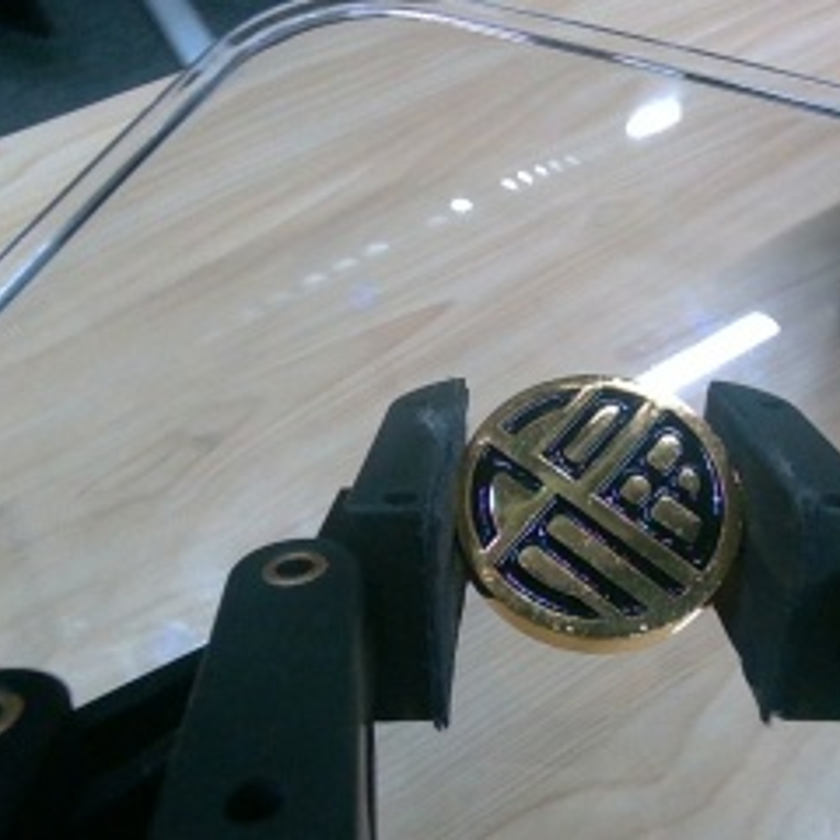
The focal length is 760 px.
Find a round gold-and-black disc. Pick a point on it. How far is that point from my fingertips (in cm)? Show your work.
Where the fingertips would meet: at (583, 464), depth ≈ 11.2 cm
Round gold-and-black disc: at (600, 505), depth ≈ 9.1 cm
Forward = object depth - fingertip depth = 9.1 - 11.2 = -2.1 cm
Right of the fingertips ≈ 0.0 cm
Down from the fingertips ≈ 0.4 cm
Distance = sqrt(forward^2 + right^2 + down^2) = sqrt((-2.1)^2 + 0.0^2 + 0.4^2) = 2.1 cm
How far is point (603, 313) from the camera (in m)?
0.26
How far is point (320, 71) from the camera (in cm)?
34.4
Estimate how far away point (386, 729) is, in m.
0.19
